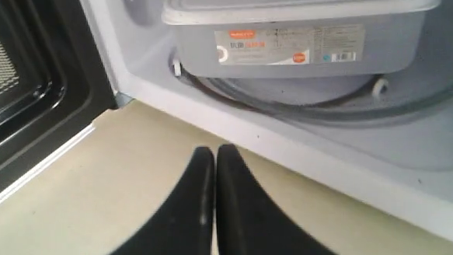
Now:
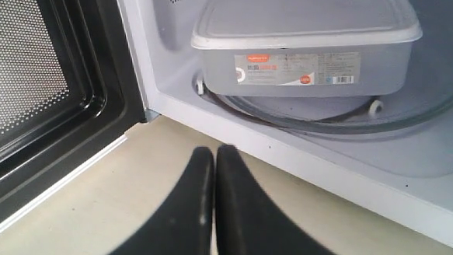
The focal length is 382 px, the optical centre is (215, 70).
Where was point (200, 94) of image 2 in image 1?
[178, 76]
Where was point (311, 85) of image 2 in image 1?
[305, 64]
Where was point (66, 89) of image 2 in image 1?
[14, 76]
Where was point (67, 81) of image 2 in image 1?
[14, 67]
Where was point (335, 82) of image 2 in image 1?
[334, 59]
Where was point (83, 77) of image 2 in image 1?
[35, 61]
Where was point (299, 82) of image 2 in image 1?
[292, 61]
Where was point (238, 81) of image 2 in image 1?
[220, 61]
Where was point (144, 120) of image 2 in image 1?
[115, 106]
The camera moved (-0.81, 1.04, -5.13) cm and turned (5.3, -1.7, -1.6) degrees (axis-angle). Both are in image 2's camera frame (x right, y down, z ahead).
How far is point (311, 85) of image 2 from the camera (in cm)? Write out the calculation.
Same point in image 1: (305, 64)
Lens distortion: small
Without the rotation = (305, 64) rotated by (-5.3, 1.7, 1.6) degrees = (317, 102)
Disparity in y = 102 - 85 = 17 px
Pixels from centre = 102 - 70 = 32 px
Depth = (focal length * move down - pixels from centre * move ahead) / disparity = (382 * 1.04 - 32 * (-5.13)) / 17 = (397.28 - (-164.16)) / 17 = 561.44 / 17 = 33.0 cm
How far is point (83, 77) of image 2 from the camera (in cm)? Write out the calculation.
Same point in image 1: (35, 61)
Lens distortion: small
Without the rotation = (35, 61) rotated by (-5.3, 1.7, 1.6) degrees = (48, 91)
Disparity in x = 48 - 83 = -35 px
Pixels from centre = 48 - 215 = -167 px
Depth = (focal length * move right - pixels from centre * move ahead) / disparity = (382 * (-0.81) - (-167) * (-5.13)) / (-35) = (-309.42 - 856.71) / (-35) = -1166.13 / (-35) = 33.3 cm
